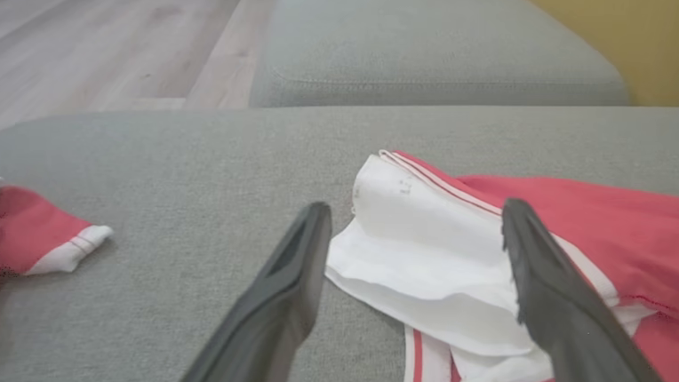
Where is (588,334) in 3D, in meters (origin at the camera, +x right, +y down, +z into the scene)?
(0.039, 0.023, 0.064)

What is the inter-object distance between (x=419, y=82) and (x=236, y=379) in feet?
1.768

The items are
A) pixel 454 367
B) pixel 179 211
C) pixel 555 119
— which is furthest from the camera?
pixel 555 119

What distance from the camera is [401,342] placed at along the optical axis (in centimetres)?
20.8

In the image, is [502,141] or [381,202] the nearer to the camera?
[381,202]

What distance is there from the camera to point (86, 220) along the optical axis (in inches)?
11.52

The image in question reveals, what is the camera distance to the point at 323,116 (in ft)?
1.350

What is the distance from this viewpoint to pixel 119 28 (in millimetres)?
1721

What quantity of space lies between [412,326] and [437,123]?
0.227 meters

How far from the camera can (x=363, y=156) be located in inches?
13.29

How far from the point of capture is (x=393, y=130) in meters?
0.379

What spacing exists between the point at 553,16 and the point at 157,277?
3.084 ft

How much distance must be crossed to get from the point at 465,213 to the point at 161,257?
0.559 feet

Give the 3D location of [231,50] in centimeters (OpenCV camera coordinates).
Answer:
(-36.6, -48.8, 156.0)

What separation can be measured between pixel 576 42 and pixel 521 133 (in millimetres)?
433

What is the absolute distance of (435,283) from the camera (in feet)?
0.683

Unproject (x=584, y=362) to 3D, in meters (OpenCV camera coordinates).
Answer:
(0.037, 0.027, 0.062)

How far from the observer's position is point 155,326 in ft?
0.742

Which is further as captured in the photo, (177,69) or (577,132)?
(177,69)

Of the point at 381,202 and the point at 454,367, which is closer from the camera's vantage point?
the point at 454,367

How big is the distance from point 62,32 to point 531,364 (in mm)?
1963

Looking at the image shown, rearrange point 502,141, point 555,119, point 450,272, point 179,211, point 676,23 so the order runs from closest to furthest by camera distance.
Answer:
1. point 450,272
2. point 179,211
3. point 502,141
4. point 555,119
5. point 676,23

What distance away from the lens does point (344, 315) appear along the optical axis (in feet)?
0.729
